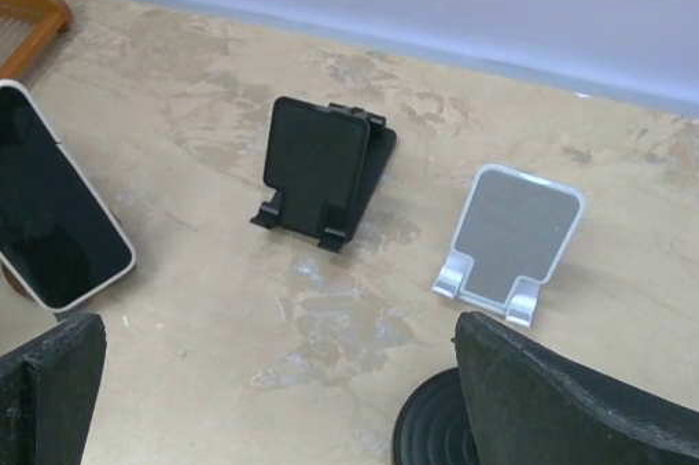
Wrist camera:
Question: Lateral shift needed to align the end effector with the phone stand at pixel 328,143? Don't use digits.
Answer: three centimetres to the right

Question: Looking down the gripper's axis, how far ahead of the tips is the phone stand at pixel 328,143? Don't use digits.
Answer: twenty-three centimetres

